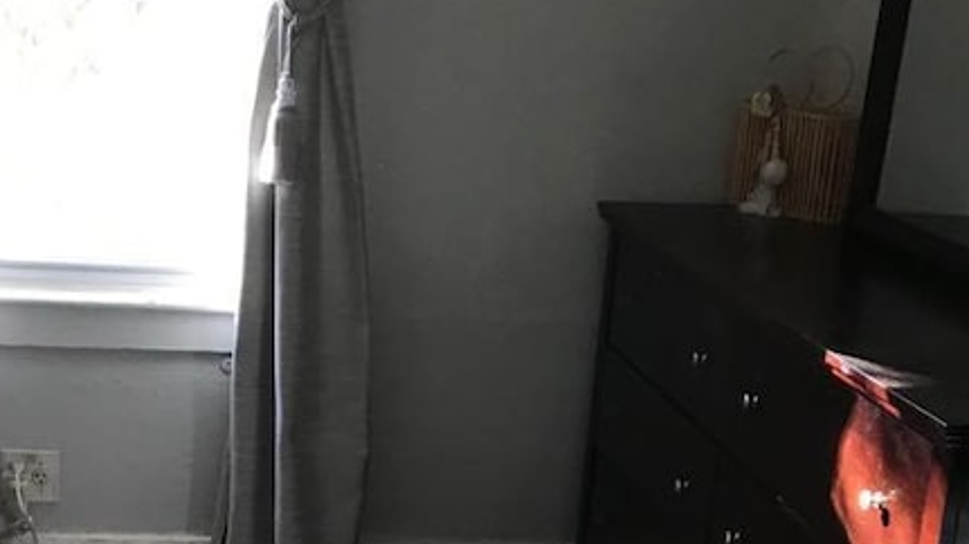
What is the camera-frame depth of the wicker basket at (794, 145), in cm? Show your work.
Opposite edges: (732, 152), (851, 169)
True size parallel to the image plane ≈ 21.3 cm
Size in the image = √((851 − 732)² + (169 − 152)²) = 120 px
Focal length ≈ 1670 px
Depth = focal length × true size / size in the image = 1670 × 21.3 / 120 = 296.4 cm
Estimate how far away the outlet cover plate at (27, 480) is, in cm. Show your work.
Opposite edges: (1, 470), (60, 470)
True size parallel to the image plane ≈ 11.4 cm
Size in the image = 60 − 1 = 59 px
Depth = focal length × true size / size in the image = 1670 × 11.4 / 59 = 322.7 cm
